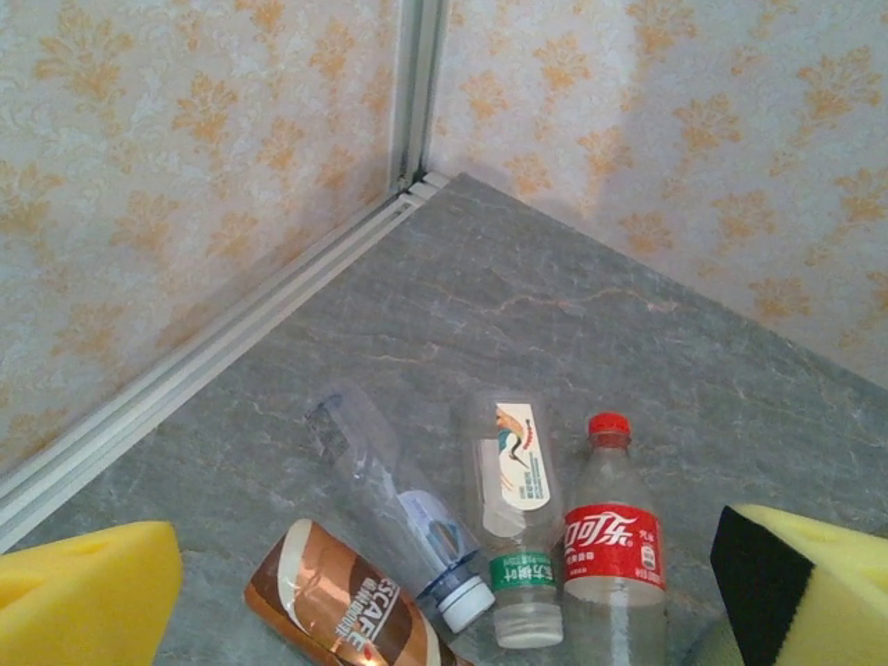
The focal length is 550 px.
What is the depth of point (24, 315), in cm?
36.4
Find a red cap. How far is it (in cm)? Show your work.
Pixel: (608, 422)
Edges: (588, 423), (629, 423)
Span in pixels = 629 - 588 = 41 px
Real span ~ 2.9 cm
Distance from the camera = focal length * real span / span in pixels = 550 * 2.9 / 41 = 38.9 cm
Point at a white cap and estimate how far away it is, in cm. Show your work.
Pixel: (469, 600)
Edges: (444, 621), (486, 587)
Span in pixels = sqrt((486 - 444)**2 + (621 - 587)**2) = 54 px
Real span ~ 3.1 cm
Distance from the camera = focal length * real span / span in pixels = 550 * 3.1 / 54 = 31.6 cm
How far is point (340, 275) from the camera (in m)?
0.525
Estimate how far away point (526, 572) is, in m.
0.329
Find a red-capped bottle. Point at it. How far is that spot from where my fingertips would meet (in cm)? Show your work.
Where the fingertips would meet: at (444, 536), depth ~ 9.4 cm
Red-capped bottle: at (615, 572), depth ~ 32.6 cm
Forward = object depth - fingertip depth = 32.6 - 9.4 = 23.2 cm
Right of the fingertips ~ 10.6 cm
Down from the fingertips ~ 10.9 cm
Total distance = sqrt(forward**2 + right**2 + down**2) = sqrt(23.2**2 + 10.6**2 + 10.9**2) = 27.7 cm
